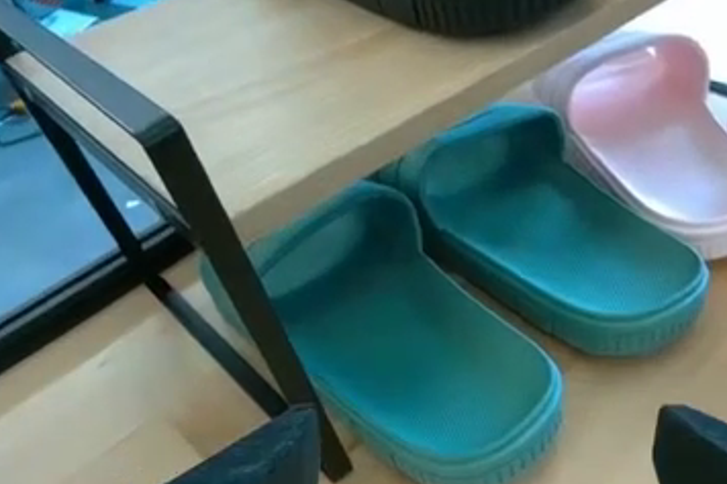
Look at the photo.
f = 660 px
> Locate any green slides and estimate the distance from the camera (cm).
column 466, row 309, 32 centimeters
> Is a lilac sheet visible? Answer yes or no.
no
